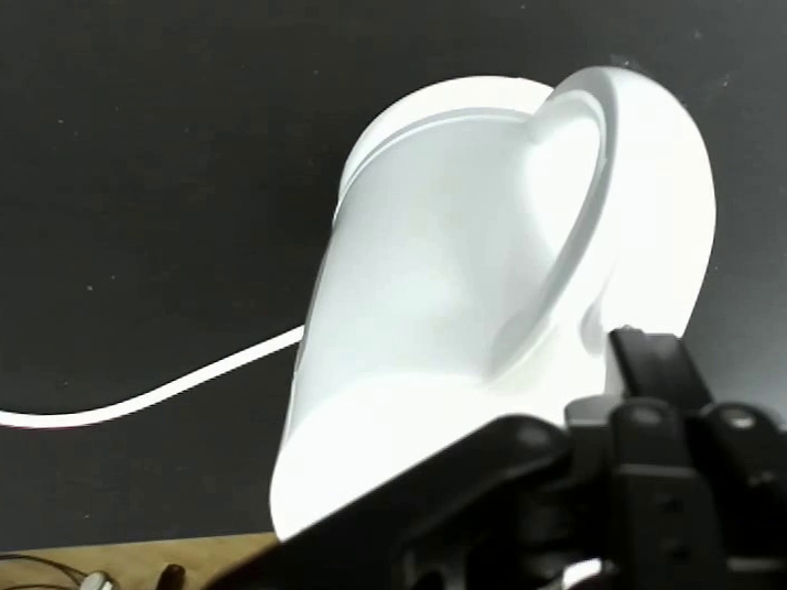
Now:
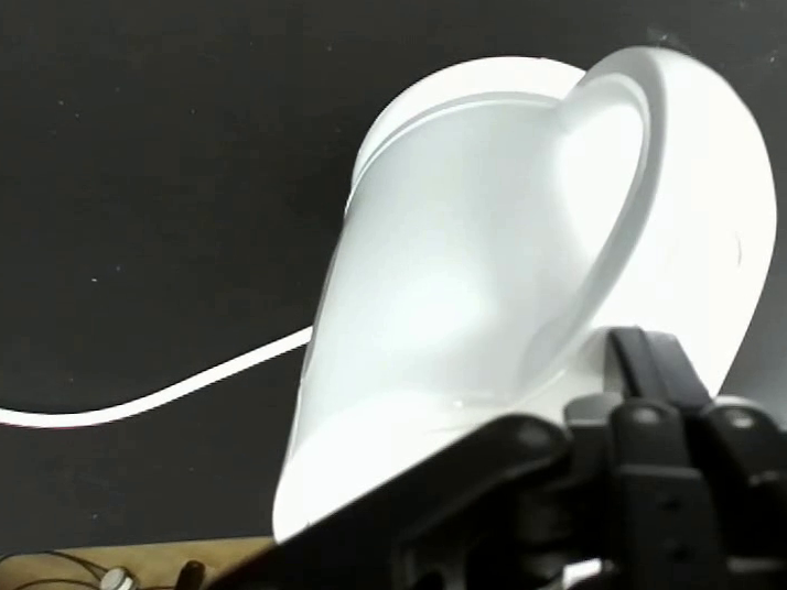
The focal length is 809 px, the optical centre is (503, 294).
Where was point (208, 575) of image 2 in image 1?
[191, 578]
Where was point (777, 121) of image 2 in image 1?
[726, 139]
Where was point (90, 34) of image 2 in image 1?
[90, 58]
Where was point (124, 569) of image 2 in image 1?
[103, 574]
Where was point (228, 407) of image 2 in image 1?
[217, 408]
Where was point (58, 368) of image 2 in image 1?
[53, 371]
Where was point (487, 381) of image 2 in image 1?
[461, 379]
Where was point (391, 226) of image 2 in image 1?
[374, 239]
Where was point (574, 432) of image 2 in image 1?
on the gripper
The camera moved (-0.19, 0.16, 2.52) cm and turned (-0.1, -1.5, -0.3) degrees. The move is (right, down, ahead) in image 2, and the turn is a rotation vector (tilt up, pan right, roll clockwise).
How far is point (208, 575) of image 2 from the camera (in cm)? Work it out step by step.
Same point in image 1: (191, 578)
Lens distortion: small
Corrected for the turn = (191, 578) rotated by (0.1, 1.5, 0.3) degrees = (214, 572)
Parallax in x = 214 - 208 = 6 px, too small to triangulate
Depth ~ 190.7 cm
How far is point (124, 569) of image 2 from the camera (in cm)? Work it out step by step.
Same point in image 1: (103, 574)
Lens distortion: small
Corrected for the turn = (103, 574) rotated by (0.1, 1.5, 0.3) degrees = (128, 567)
Parallax in x = 128 - 124 = 4 px, too small to triangulate
Depth ~ 193.7 cm
